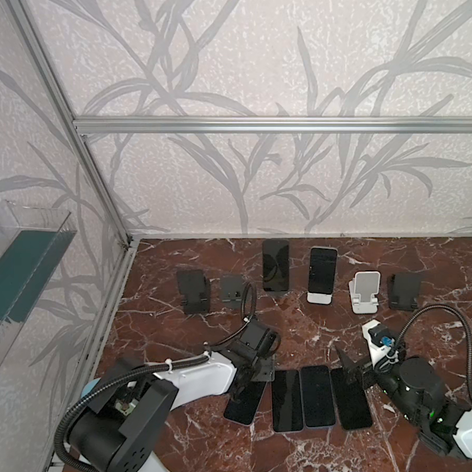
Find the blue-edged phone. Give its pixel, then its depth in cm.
(316, 379), 92.6 cm
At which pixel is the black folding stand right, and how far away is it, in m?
(404, 287), 1.037 m
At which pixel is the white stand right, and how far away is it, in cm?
(365, 288), 103.7 cm
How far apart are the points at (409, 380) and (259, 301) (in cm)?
55.5
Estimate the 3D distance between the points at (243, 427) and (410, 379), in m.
0.42
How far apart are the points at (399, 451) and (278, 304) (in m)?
0.47
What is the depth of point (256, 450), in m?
0.84
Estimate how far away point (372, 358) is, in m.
0.73
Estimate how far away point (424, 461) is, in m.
0.82
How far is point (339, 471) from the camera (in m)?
0.81
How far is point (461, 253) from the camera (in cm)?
121.0
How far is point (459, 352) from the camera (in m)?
0.99
